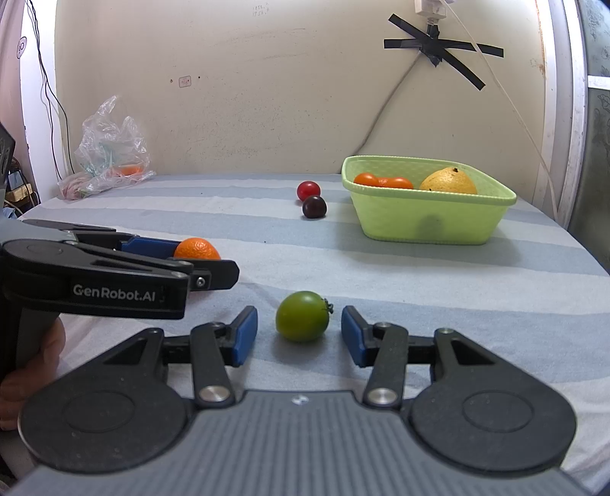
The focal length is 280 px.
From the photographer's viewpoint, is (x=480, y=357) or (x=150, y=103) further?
(x=150, y=103)

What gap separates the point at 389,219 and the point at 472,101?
0.367 meters

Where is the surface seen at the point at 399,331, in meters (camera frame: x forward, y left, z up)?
(0.092, -0.035, -0.029)

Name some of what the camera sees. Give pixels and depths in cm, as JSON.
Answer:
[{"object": "dark purple fruit", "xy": [313, 207], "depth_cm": 30.0}, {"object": "light green basket", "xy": [427, 223], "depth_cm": 22.5}, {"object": "plastic bag", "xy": [111, 153], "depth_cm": 55.4}, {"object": "green tomato", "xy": [302, 321], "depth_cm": 14.4}]

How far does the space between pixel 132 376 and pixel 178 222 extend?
11.32 inches

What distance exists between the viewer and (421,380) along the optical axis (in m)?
0.116

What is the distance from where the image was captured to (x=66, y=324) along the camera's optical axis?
158mm

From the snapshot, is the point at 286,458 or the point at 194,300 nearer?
the point at 286,458

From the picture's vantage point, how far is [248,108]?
0.500 m

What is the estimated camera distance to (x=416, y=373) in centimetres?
11.8

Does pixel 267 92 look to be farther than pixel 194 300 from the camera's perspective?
Yes

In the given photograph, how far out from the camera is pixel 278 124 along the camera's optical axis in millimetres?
505

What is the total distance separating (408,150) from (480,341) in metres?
0.413

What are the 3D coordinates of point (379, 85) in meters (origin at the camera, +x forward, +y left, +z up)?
(0.425, -0.139, 0.283)

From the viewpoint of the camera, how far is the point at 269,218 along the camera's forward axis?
0.311 m

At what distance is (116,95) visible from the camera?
0.540m

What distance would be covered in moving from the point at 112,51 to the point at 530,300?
91.1 cm

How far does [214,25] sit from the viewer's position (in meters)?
0.425
